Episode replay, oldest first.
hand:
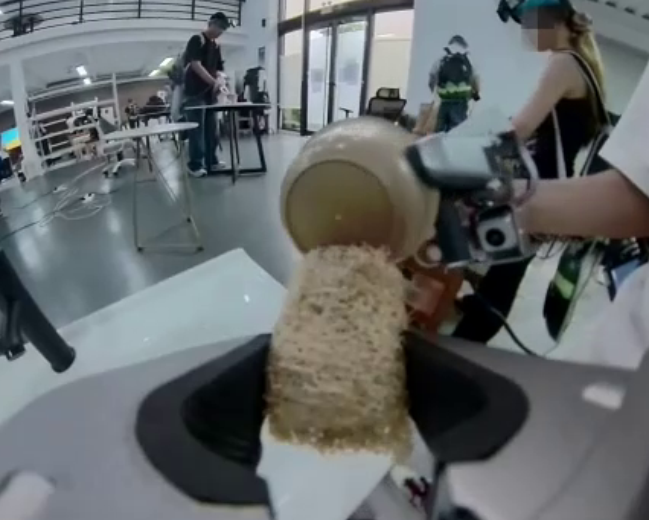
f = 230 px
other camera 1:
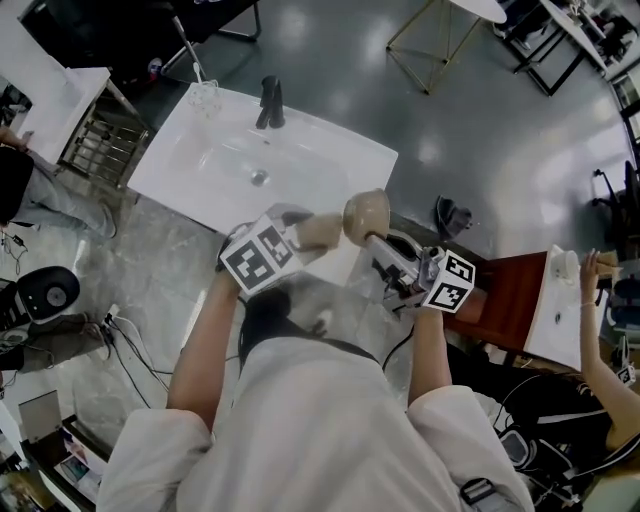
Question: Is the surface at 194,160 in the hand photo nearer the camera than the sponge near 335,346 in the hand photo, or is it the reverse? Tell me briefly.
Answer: It's the sponge near 335,346 in the hand photo.

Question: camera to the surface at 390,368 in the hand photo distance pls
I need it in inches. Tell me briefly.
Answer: Depth: 3.4 inches.

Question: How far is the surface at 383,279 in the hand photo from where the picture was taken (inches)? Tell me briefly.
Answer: The depth is 3.8 inches.

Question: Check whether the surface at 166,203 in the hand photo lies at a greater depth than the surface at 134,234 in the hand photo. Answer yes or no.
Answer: yes

